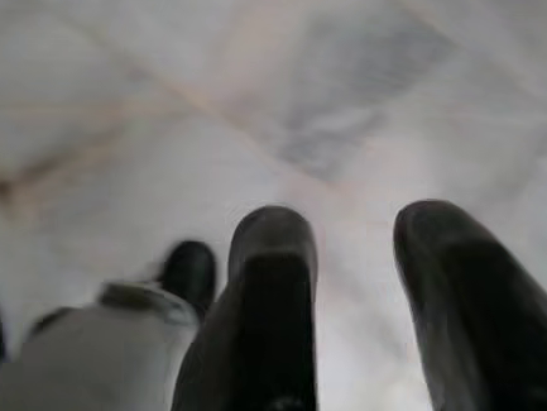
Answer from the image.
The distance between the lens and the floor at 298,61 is 0.635 metres.
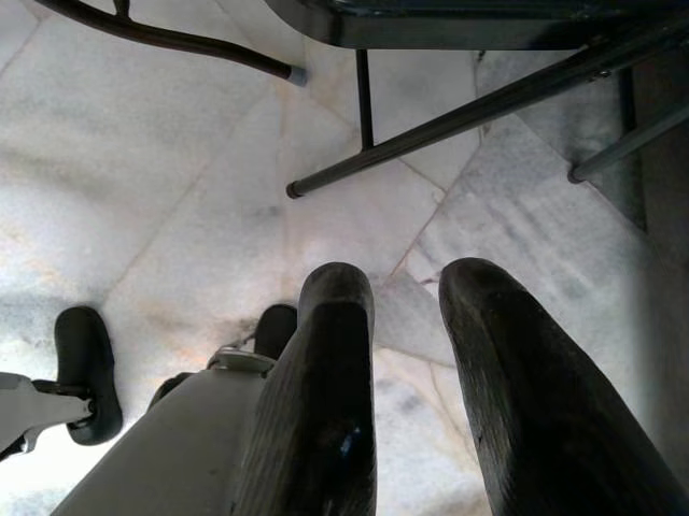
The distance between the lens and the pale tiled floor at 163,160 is 0.649 metres.
